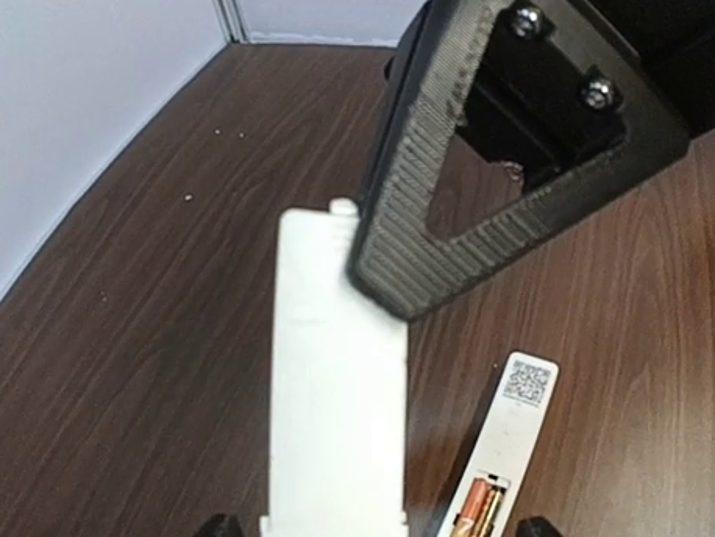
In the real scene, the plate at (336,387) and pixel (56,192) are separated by 60.6 centimeters, point to point.
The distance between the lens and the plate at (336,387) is 8.8 centimeters.
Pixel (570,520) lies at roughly 28.5 centimeters from the camera.
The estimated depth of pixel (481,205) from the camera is 46.0 centimeters.
